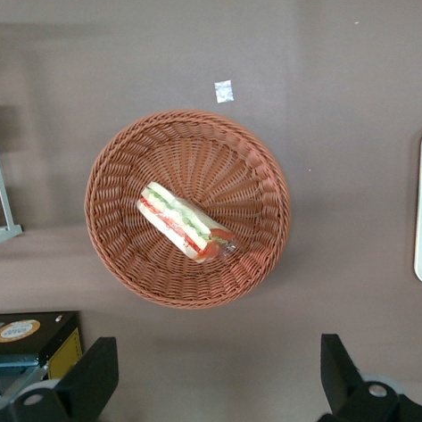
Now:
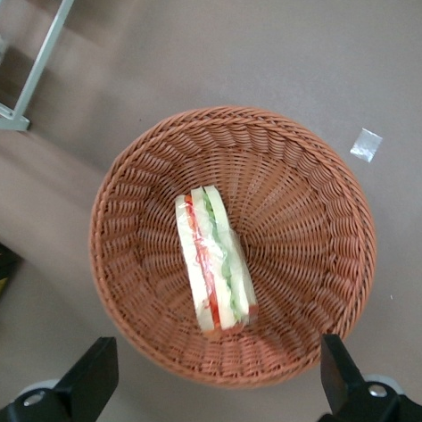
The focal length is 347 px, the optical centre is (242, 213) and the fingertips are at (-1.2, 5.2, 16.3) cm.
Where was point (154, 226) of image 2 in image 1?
[138, 231]
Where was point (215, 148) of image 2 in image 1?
[138, 159]
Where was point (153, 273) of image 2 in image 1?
[159, 260]
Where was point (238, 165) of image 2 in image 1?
[158, 158]
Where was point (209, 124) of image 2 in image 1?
[120, 148]
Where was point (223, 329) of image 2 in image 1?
[203, 250]
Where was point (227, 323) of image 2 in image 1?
[203, 245]
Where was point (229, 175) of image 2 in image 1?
[157, 168]
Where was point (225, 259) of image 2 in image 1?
[181, 214]
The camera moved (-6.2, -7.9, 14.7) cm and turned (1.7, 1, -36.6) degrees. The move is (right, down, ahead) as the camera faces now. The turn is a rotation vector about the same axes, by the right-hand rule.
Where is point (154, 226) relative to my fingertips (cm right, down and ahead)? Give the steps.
In image 1: (138, 231)
Lens distortion: small
With the camera's turn undone = (138, 231) rotated by (-1.7, -1, 36.6) degrees = (139, 173)
Shift in y = 173 - 226 = -53 px
Pixels from centre = 173 - 213 = -40 px
Depth = (focal length · move down - pixels from centre · move ahead) / shift = (347 · (-7.9) - (-40) · 14.7) / (-53) = (-2741.3 - (-588)) / (-53) = -2153.3 / (-53) = 40.6 cm
Right of the camera = (x - centre x) · depth / focal length = (154 - 242) · 40.6 / 347 = -10.3 cm
Down from the camera = (y - centre y) · depth / focal length = (226 - 213) · 40.6 / 347 = 1.5 cm
Offset = (right, down, depth) - fingertips = (-10.3, 1.5, 40.6) - (-1.2, 5.2, 16.3) = (-9.1, -3.7, 24.3) cm
Between the fingers? no
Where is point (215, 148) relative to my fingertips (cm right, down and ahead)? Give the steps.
In image 1: (138, 159)
Lens distortion: small
With the camera's turn undone = (138, 159) rotated by (-1.7, -1, 36.6) degrees = (182, 116)
Shift in x = 182 - 215 = -33 px
Pixels from centre = 182 - 242 = -60 px
Depth = (focal length · move right - pixels from centre · move ahead) / shift = (347 · (-6.2) - (-60) · 14.7) / (-33) = (-2151.4 - (-882)) / (-33) = -1269.4 / (-33) = 38.5 cm
Right of the camera = (x - centre x) · depth / focal length = (215 - 242) · 38.5 / 347 = -3.0 cm
Down from the camera = (y - centre y) · depth / focal length = (148 - 213) · 38.5 / 347 = -7.2 cm
Offset = (right, down, depth) - fingertips = (-3.0, -7.2, 38.5) - (-1.2, 5.2, 16.3) = (-1.8, -12.4, 22.2) cm
Between the fingers? no
